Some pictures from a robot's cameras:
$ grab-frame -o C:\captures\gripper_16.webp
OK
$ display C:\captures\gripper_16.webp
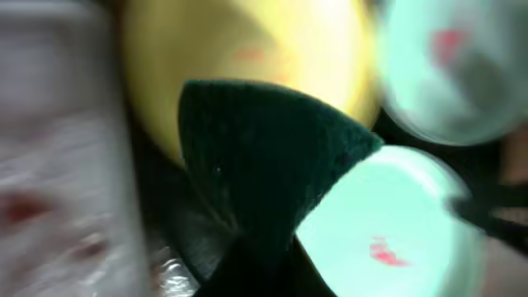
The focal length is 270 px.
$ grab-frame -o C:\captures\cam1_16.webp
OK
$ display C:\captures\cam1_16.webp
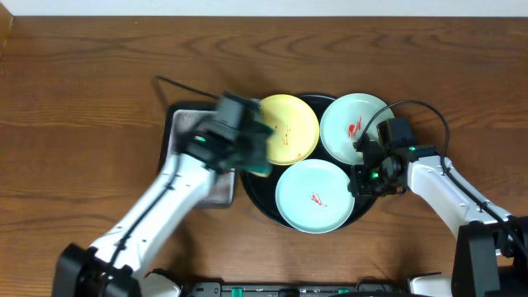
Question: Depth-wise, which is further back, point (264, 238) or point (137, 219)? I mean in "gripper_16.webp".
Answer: Of point (264, 238) and point (137, 219), the one with the larger depth is point (137, 219).

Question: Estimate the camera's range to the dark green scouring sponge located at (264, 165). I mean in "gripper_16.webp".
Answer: The z-distance from the camera to the dark green scouring sponge located at (264, 165) is 7.5 centimetres.

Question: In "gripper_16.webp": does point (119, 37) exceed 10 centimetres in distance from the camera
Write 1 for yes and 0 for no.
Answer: 1

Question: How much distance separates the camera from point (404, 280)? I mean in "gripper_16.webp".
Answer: Point (404, 280) lies at roughly 25.5 centimetres from the camera.

